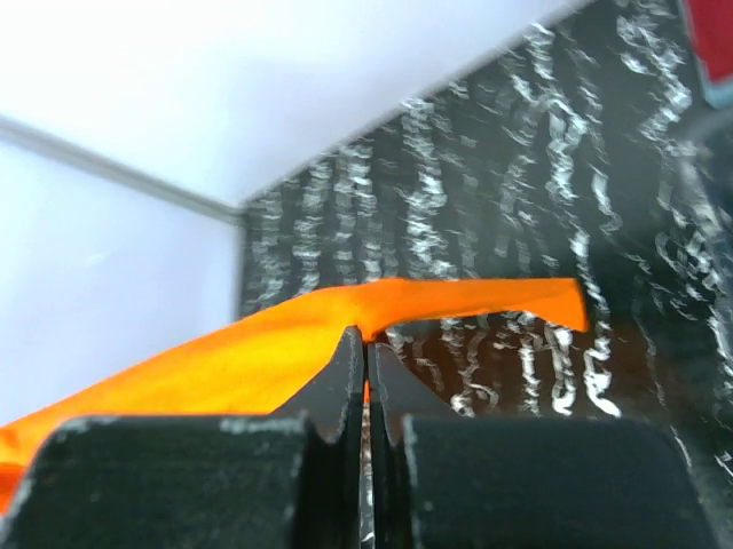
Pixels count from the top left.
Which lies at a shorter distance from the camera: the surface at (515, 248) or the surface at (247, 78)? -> The surface at (515, 248), by the look of it.
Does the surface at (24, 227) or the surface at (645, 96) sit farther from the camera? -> My answer is the surface at (24, 227).
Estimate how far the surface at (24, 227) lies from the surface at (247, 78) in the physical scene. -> Looks like 18.4 inches.
